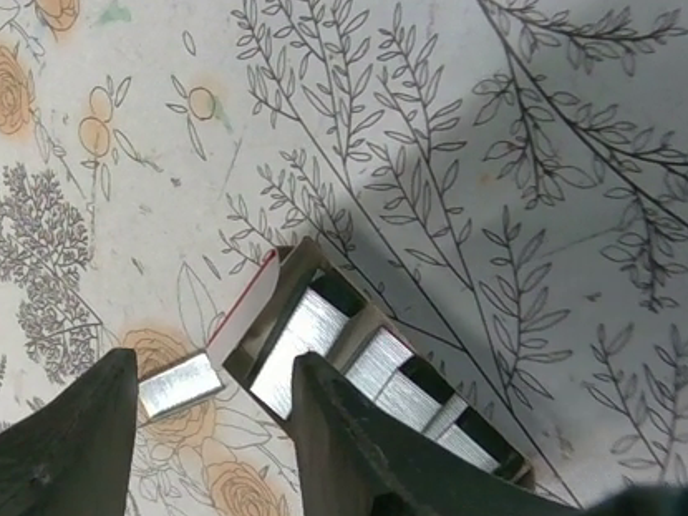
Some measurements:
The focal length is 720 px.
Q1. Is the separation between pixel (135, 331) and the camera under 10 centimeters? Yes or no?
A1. no

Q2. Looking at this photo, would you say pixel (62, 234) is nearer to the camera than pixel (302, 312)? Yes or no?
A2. no

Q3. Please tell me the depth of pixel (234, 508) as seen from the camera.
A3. 21.0 centimeters

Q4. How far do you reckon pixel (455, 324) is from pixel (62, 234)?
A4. 12.8 centimeters

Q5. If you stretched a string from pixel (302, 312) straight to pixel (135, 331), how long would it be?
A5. 7.0 centimeters

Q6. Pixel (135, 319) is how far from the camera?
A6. 21.0 centimeters

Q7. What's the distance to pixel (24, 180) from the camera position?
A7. 21.8 centimeters

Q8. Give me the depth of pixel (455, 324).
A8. 15.8 centimeters

